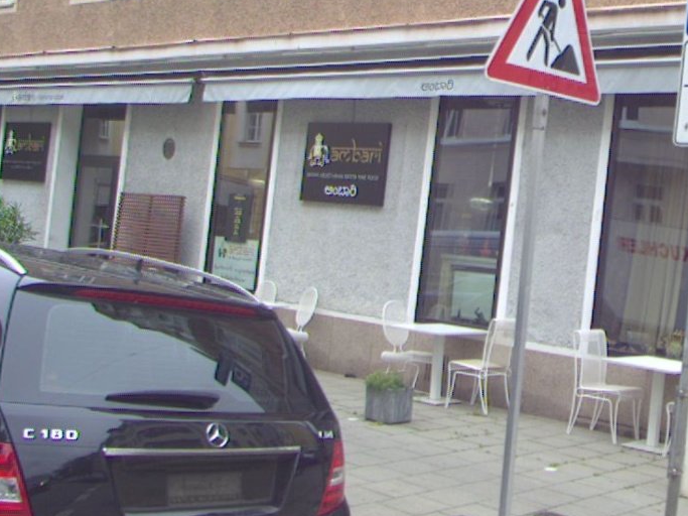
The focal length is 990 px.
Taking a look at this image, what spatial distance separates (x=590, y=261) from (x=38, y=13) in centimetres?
1145

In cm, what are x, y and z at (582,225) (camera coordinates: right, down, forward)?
(231, -31, 940)

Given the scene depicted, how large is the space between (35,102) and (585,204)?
10255 millimetres

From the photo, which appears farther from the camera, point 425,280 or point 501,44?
point 425,280

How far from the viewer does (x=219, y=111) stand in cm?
1379

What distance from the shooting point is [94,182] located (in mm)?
17073

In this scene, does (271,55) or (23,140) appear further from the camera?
(23,140)

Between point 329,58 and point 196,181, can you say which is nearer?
point 329,58

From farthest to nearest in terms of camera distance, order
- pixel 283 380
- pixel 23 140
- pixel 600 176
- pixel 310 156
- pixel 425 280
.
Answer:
pixel 23 140 > pixel 310 156 > pixel 425 280 > pixel 600 176 > pixel 283 380

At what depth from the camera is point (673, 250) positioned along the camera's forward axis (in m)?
9.38

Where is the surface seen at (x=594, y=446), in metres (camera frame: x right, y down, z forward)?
(2.09, 1.53, 8.07)

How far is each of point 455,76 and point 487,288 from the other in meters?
2.20

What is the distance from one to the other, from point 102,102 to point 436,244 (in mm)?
6355

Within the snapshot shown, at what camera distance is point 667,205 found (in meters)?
9.49

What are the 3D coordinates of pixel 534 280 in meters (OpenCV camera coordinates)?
(1.91, 0.22, 9.79)

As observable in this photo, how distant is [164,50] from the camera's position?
1450 centimetres

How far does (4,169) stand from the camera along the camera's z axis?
1789 centimetres

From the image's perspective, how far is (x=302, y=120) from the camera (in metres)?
12.5

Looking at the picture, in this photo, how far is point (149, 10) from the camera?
15147 millimetres

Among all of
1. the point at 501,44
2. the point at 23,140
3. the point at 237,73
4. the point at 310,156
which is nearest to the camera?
the point at 501,44

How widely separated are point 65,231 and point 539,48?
1344 centimetres

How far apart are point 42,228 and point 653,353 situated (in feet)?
35.9

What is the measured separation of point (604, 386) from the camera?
870cm
